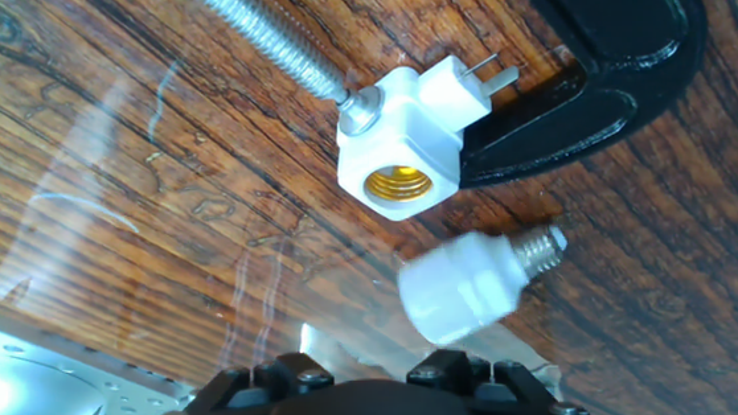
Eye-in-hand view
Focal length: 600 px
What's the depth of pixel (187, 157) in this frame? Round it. I'd estimate 12 in.
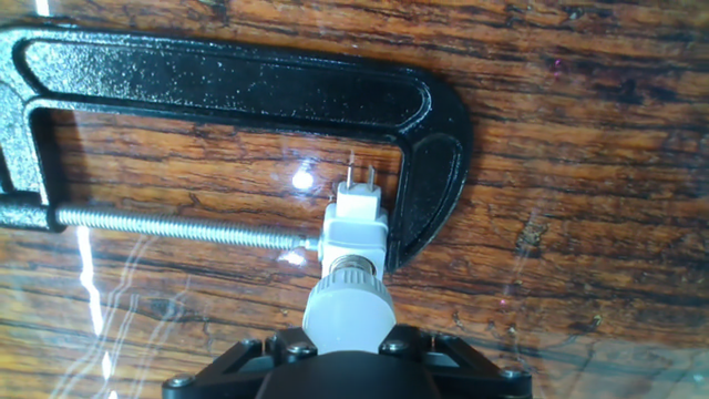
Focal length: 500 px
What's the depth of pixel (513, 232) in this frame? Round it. I'd estimate 14 in.
